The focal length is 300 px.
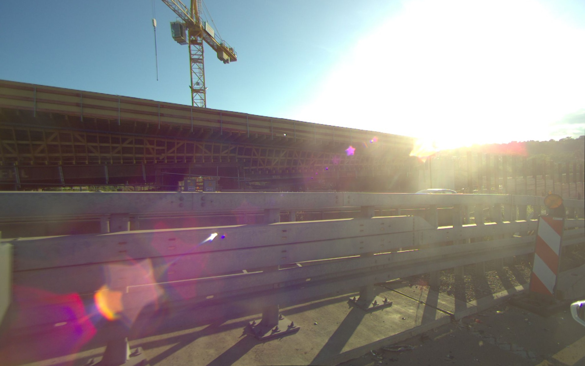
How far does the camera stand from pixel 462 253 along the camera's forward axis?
456cm

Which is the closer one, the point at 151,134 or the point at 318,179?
the point at 151,134

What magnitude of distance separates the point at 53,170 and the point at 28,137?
6.51 ft

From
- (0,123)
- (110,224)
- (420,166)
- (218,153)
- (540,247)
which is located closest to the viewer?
(110,224)

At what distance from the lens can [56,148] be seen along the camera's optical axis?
18475 millimetres

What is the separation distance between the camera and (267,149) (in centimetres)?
2451

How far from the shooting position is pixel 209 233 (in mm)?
2468

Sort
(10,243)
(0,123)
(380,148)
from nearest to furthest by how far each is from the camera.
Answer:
(10,243) → (0,123) → (380,148)

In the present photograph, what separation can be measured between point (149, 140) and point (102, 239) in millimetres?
15107

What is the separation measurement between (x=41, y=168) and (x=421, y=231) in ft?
66.0

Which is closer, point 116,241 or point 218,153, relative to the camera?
point 116,241

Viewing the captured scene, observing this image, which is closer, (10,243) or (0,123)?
(10,243)

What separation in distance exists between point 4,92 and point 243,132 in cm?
1177

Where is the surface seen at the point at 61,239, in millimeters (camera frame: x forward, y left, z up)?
(6099, 4750, -1068)

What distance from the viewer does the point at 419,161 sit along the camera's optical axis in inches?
1256

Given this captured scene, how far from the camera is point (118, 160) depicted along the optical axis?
1850cm

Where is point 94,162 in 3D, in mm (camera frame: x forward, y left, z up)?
(20255, 13499, 1491)

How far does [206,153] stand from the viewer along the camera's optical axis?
21.3 m

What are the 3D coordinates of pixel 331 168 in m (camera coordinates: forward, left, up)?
(26.80, -3.24, 1.45)

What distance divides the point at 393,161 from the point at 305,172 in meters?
10.5

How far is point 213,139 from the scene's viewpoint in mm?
20300

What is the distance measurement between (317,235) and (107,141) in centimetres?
2073

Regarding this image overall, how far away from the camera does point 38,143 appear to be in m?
18.0
